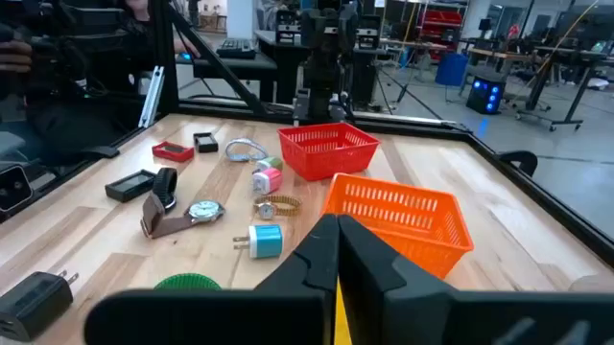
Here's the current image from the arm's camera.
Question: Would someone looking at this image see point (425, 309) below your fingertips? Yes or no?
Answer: Yes.

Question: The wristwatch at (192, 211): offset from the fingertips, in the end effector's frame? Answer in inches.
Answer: Left 6.0 inches, down 4.8 inches, forward 9.7 inches.

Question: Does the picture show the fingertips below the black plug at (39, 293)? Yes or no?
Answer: No.

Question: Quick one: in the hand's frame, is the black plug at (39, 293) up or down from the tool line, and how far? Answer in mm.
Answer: Down 113 millimeters.

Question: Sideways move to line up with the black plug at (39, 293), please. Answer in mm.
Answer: Left 216 millimeters.

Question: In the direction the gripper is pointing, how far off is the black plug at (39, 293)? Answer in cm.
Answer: 9.2 centimeters.

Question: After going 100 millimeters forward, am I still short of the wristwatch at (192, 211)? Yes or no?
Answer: Yes.

